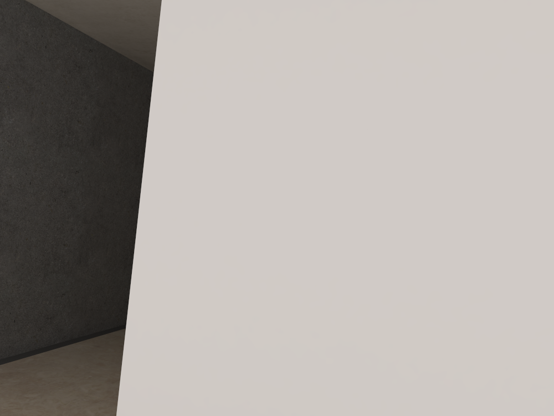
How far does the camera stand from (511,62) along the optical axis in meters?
1.41

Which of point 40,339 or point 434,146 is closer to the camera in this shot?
point 434,146

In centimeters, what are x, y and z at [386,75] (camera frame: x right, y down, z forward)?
(34, -41, 153)

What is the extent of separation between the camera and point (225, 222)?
66.0 inches

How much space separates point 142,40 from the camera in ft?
13.0

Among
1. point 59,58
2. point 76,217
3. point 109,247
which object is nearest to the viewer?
point 59,58

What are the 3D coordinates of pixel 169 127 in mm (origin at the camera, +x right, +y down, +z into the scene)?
(-386, -288, 1767)

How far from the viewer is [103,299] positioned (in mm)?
4467

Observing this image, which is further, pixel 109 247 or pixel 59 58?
pixel 109 247

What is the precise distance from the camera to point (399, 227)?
4.89ft

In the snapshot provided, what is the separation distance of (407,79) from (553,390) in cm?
97

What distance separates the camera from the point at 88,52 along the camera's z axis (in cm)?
399

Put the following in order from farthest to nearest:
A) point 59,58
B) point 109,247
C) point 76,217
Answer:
point 109,247
point 76,217
point 59,58

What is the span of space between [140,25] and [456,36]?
280cm

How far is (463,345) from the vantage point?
142 centimetres

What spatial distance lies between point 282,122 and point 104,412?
2077 mm

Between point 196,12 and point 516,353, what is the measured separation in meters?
1.51

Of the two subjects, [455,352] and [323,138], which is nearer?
[455,352]

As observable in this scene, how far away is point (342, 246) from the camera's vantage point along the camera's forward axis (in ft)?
5.07

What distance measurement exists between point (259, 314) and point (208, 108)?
728 mm

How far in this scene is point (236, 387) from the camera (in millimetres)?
1632

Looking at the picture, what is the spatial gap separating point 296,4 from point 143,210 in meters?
0.89

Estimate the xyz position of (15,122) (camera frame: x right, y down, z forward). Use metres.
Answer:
(-1.81, -0.59, 3.39)
